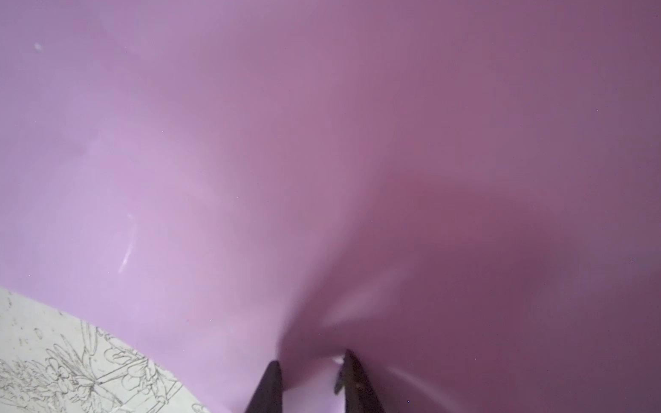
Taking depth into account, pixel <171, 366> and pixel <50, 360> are nine centimetres apart.
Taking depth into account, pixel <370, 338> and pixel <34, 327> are eighteen centimetres apart.
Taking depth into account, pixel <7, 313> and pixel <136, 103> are seventeen centimetres apart.
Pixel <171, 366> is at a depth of twelve centimetres.
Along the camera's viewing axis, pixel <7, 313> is fifteen centimetres out.
